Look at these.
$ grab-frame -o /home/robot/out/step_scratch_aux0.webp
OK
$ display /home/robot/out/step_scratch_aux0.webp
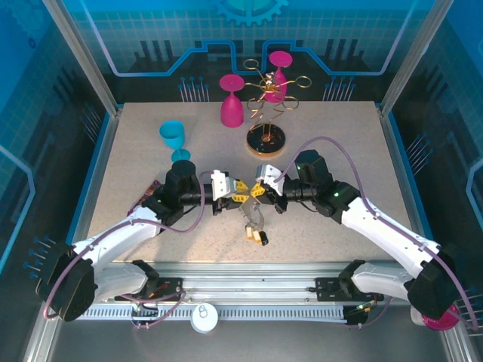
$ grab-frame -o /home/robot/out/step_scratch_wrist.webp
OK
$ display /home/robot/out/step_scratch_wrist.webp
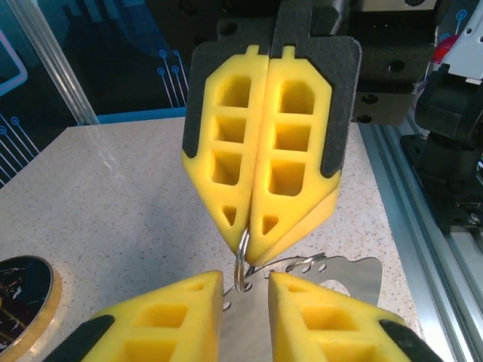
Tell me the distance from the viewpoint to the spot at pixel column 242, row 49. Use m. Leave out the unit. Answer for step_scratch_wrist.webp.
0.091

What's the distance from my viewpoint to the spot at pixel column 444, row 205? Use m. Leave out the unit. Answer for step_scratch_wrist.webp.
0.366

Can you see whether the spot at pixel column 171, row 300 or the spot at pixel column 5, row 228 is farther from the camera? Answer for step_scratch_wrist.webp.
spot at pixel column 5, row 228

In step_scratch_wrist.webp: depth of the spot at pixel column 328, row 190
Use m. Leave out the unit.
0.083

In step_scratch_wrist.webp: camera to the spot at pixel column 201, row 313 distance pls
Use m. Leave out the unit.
0.066

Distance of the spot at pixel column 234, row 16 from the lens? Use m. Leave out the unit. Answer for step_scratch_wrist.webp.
0.100

